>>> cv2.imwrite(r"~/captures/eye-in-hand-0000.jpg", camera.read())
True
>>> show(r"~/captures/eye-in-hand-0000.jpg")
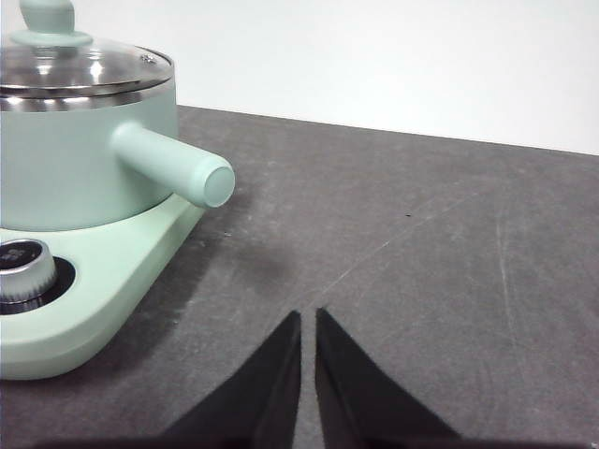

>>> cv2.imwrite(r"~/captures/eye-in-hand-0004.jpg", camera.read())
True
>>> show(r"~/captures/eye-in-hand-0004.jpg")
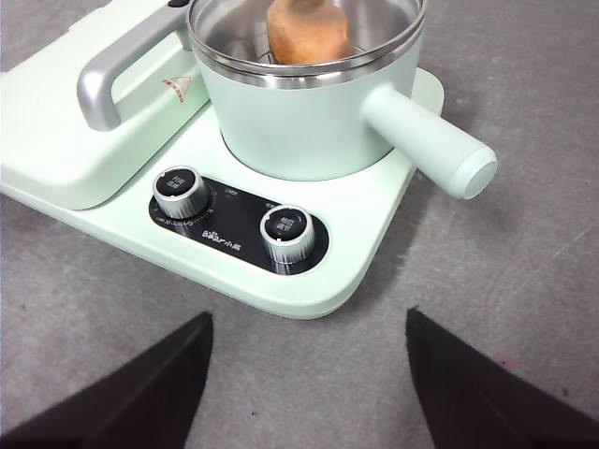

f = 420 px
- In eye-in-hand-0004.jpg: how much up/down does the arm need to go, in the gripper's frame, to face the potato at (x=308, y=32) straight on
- 8.9 centimetres up
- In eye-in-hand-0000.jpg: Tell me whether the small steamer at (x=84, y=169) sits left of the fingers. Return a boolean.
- True
